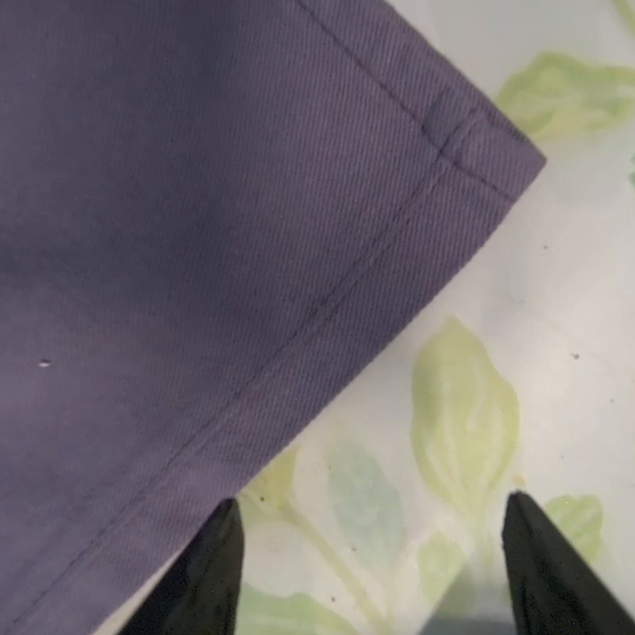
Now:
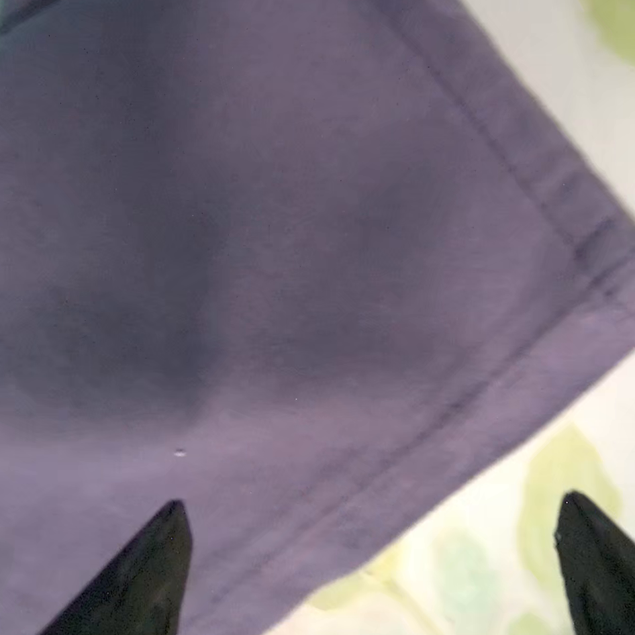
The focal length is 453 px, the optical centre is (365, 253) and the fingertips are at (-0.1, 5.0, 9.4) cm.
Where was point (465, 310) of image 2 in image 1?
[321, 200]
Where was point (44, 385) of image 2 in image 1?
out of view
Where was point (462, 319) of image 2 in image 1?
[319, 209]
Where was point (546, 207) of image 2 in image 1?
[386, 85]
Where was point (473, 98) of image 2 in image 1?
out of view
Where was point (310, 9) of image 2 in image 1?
out of view
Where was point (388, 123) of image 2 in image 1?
[223, 20]
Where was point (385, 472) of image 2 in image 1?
[261, 378]
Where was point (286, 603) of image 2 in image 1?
[176, 534]
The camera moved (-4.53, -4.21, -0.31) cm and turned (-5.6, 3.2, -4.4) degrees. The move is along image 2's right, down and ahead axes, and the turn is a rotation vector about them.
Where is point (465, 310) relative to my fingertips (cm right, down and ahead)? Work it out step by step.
Match in image 1: (321, 200)
Lens distortion: small
Without the rotation = (321, 200) rotated by (5.6, -3.2, 4.4) degrees = (300, 150)
Shift in x = 300 - 465 = -165 px
Pixels from centre = 300 - 365 = -65 px
Depth = (focal length · move right - pixels from centre · move ahead) / shift = (453 · (-4.53) - (-65) · (-0.31)) / (-165) = (-2052.09 - 20.15) / (-165) = -2072.24 / (-165) = 12.6 cm
Right of the camera = (x - centre x) · depth / focal length = (465 - 365) · 12.6 / 453 = 2.8 cm
Down from the camera = (y - centre y) · depth / focal length = (310 - 253) · 12.6 / 453 = 1.6 cm
From the fingertips = (right, down, depth) - fingertips = (2.8, 1.6, 12.6) - (-0.1, 5.0, 9.4) = (2.9, -3.4, 3.2) cm
Would the fingertips close on that exact spot? no
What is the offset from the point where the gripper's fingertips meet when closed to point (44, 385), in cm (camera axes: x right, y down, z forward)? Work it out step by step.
Match in image 1: out of view, so can't triangulate
Estimated depth ≈ 12.9 cm
Right of the camera ≈ -9.2 cm
Down from the camera ≈ 3.5 cm
From the fingertips = (right, down, depth) - fingertips = (-9.2, 3.5, 12.9) - (-0.1, 5.0, 9.4) = (-9.1, -1.5, 3.5) cm
Would the fingertips close on that exact spot? no
